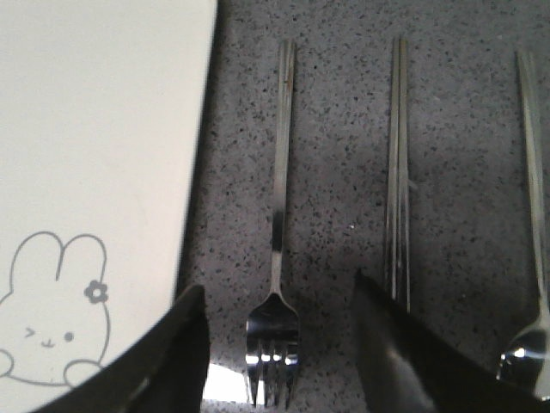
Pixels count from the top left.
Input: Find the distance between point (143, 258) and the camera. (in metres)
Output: 0.212 metres.
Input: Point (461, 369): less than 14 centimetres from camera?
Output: Yes.
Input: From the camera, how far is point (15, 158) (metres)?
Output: 0.226 metres.
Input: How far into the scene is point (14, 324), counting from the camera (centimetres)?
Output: 20.8 centimetres.
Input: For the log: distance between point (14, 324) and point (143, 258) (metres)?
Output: 0.069 metres.
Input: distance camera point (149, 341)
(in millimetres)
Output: 84 millimetres.
